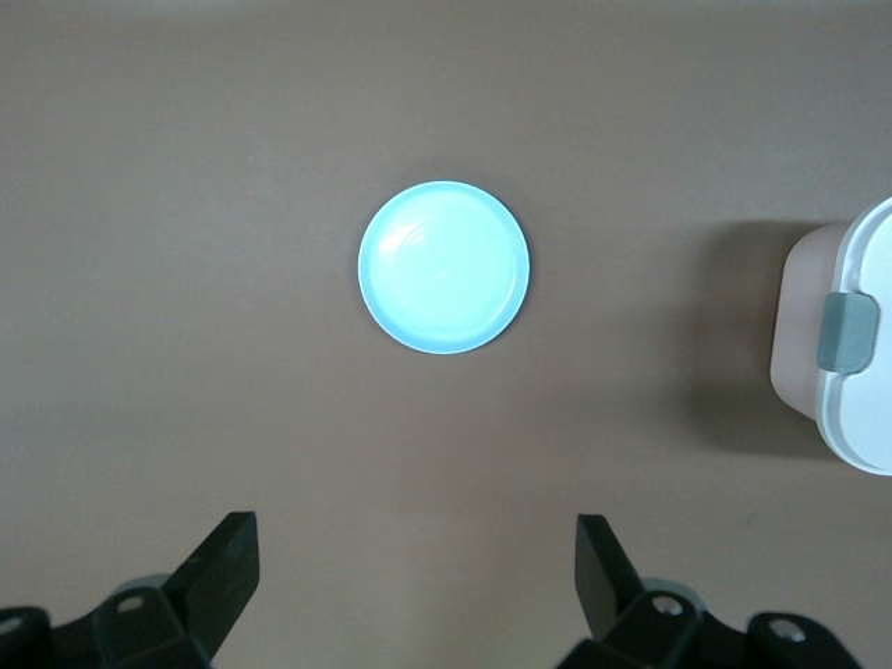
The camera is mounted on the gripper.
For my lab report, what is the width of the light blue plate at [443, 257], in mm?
~185 millimetres
